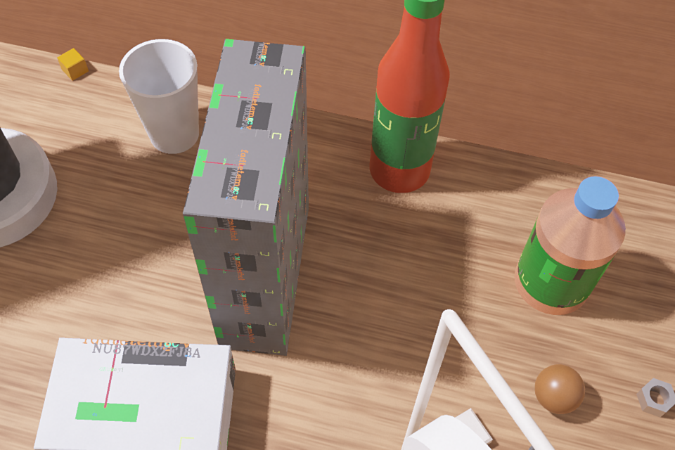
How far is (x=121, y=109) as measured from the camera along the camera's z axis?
32.95 inches

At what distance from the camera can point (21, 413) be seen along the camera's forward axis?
2.205ft

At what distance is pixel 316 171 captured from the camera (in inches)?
31.56

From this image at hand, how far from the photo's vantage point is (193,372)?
25.11 inches

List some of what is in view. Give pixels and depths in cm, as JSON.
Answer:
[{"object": "cup", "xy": [161, 76], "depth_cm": 78.8}, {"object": "ball", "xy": [560, 389], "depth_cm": 65.2}]

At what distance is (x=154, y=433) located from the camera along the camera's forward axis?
2.010 ft

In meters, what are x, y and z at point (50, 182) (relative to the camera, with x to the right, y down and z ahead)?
(-0.265, -0.039, 0.762)

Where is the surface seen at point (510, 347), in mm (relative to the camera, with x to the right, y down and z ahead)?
(150, 106, 710)

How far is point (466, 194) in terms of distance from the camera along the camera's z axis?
792 mm

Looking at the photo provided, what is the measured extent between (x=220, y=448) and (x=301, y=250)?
0.202 meters

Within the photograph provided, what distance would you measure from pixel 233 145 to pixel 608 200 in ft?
0.931

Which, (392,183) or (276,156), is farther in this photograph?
(392,183)

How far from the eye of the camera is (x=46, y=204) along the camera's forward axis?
757mm

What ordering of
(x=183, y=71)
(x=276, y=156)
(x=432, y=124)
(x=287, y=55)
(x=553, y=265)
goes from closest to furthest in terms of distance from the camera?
1. (x=276, y=156)
2. (x=287, y=55)
3. (x=553, y=265)
4. (x=432, y=124)
5. (x=183, y=71)

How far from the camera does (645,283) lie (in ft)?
2.445

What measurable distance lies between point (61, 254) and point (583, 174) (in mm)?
501

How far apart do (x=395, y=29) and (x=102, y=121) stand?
1.276ft
